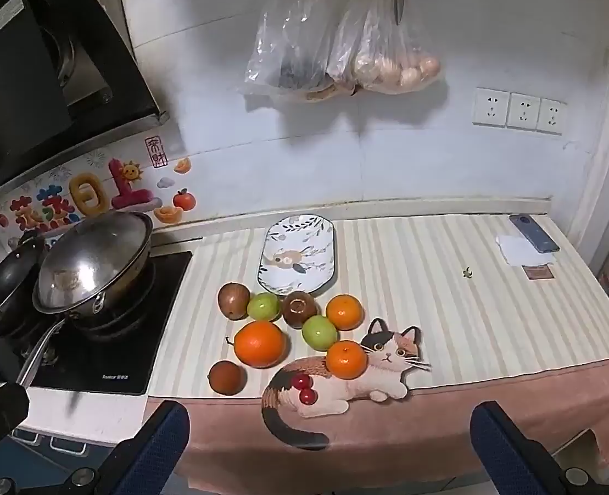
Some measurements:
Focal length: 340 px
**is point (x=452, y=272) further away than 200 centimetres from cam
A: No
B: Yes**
A: No

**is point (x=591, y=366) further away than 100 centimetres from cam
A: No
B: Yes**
A: No

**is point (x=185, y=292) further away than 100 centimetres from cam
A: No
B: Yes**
A: No

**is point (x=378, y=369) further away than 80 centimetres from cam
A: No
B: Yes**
A: No

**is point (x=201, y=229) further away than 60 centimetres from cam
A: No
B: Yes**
B: Yes

